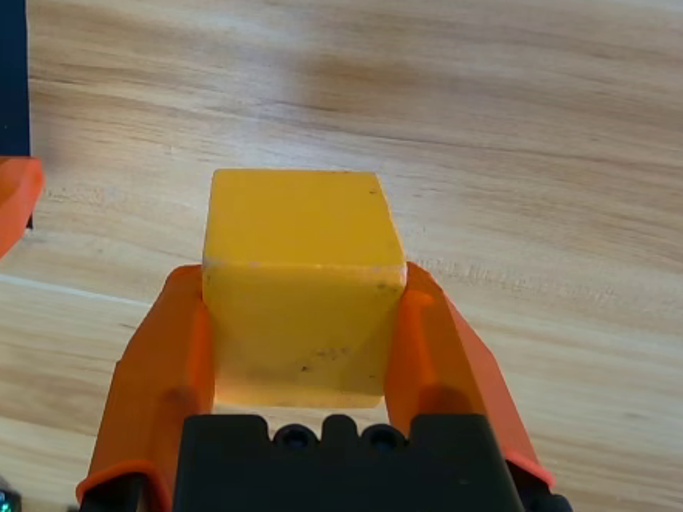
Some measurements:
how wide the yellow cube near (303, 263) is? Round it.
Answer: Around 4cm.
